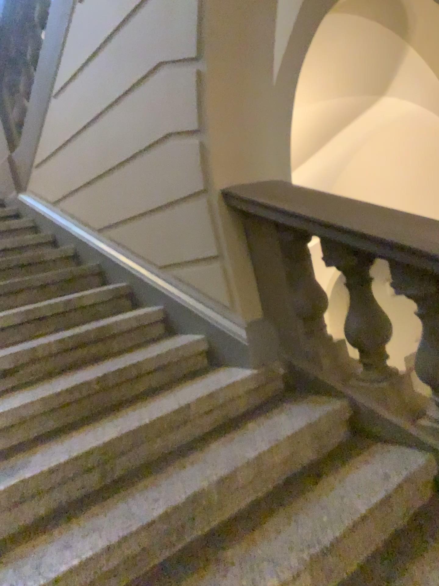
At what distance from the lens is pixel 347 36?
12.1ft

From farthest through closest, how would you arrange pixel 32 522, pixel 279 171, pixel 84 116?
pixel 84 116 > pixel 279 171 > pixel 32 522

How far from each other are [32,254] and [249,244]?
1.81 meters

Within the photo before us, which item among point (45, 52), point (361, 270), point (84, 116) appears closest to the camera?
point (361, 270)

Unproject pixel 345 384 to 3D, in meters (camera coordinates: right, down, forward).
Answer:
(0.51, 0.39, 1.96)

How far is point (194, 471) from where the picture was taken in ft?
5.26

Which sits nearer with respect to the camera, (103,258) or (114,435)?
(114,435)

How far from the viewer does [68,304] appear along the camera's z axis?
267cm

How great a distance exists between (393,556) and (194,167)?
166cm

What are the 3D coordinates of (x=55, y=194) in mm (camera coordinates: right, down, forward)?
(-1188, -668, 3559)

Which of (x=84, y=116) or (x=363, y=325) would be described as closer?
(x=363, y=325)

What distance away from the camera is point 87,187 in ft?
10.3

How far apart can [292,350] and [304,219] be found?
0.62m

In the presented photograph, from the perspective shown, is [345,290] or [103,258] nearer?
[345,290]

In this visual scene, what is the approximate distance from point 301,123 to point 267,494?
148 inches

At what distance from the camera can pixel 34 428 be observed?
73.5 inches

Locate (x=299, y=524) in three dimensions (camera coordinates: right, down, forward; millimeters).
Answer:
(240, 702, 1449)

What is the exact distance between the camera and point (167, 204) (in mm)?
2461

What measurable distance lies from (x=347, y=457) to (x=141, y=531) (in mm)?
804

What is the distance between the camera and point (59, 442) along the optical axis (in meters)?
1.76

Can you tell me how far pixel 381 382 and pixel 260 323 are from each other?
58 cm

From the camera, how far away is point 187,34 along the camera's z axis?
2.06 meters

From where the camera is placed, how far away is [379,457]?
174 cm
